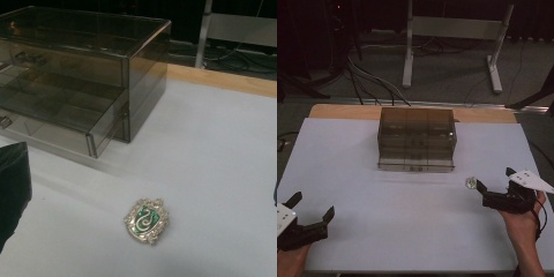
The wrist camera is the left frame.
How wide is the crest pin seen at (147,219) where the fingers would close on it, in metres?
0.03

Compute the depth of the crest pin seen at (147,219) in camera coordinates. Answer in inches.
8

